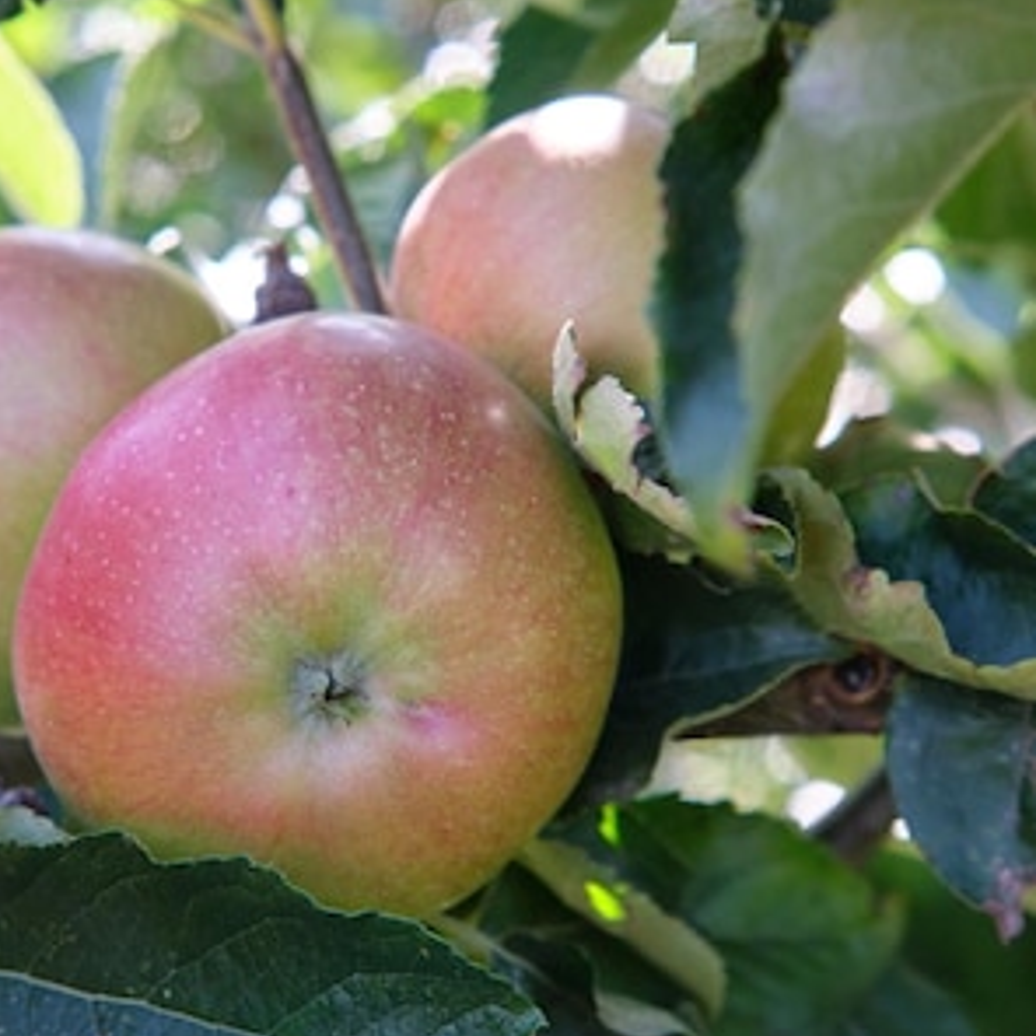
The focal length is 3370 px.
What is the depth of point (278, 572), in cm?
41.8
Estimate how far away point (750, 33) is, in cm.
37.4
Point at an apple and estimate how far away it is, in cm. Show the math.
Position in the image: (323, 614)
Opposite edges: (22, 621), (617, 607)
Apparent size = √((617 - 22)² + (621 - 607)²) = 595 px
Real size ≈ 7.5 cm
Distance = focal length · real size / apparent size = 3370 · 7.5 / 595 = 42.5 cm
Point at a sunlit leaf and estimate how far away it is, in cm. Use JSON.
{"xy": [197, 1006], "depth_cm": 40.3}
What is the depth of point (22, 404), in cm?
48.0
